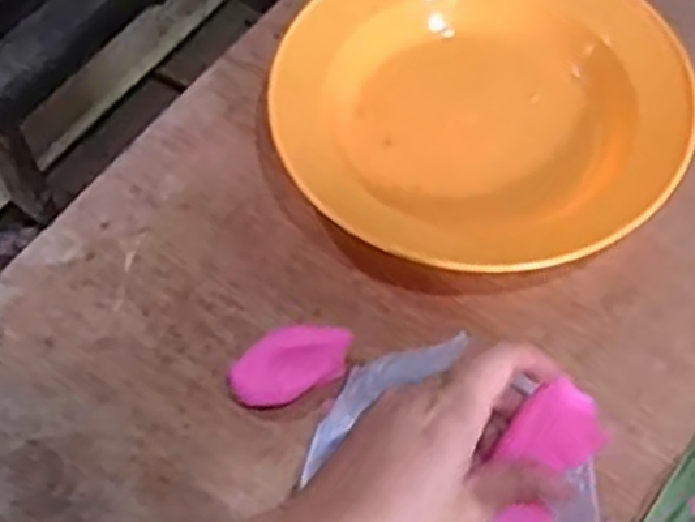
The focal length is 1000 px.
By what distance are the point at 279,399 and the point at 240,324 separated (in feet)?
0.171

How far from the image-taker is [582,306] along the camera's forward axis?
507 mm

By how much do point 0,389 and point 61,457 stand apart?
0.052 m

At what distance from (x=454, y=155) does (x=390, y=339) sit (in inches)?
4.74

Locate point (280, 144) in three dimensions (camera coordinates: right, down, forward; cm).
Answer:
(-3.6, -6.0, 53.9)

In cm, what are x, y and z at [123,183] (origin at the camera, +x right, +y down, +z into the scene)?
(-12.5, -4.2, 56.0)

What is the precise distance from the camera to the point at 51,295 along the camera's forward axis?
52.3cm

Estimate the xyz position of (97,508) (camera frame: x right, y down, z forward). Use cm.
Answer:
(-11.7, 11.6, 46.2)

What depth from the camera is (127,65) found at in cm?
84.9

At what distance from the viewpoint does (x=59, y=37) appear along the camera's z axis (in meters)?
0.713

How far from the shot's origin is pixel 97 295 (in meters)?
0.522

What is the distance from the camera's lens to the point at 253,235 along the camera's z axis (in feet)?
1.761

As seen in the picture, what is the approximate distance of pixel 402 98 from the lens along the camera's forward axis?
22.23 inches

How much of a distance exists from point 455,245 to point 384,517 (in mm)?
197

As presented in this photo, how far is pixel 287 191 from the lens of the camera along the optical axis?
55.0 cm

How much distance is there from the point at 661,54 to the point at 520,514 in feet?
0.877

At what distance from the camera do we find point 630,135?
53.7 centimetres
